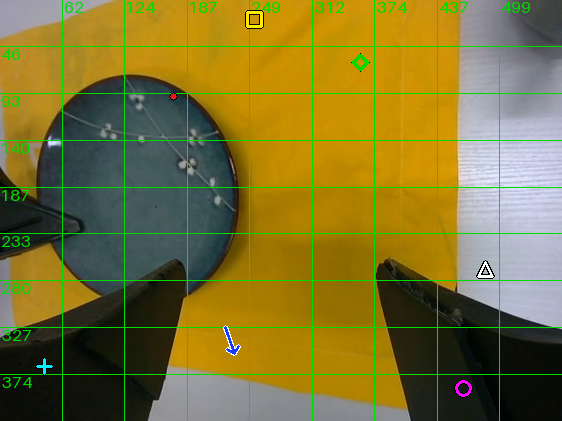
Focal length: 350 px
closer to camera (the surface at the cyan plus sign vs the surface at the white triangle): The surface at the cyan plus sign.
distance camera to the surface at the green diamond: 257 mm.
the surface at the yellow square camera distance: 284 mm.
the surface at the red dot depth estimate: 302 mm.
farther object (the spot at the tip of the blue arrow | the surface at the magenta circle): The spot at the tip of the blue arrow.
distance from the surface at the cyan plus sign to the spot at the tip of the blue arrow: 269 mm.
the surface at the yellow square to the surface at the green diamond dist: 99 mm.
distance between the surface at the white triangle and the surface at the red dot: 283 mm.
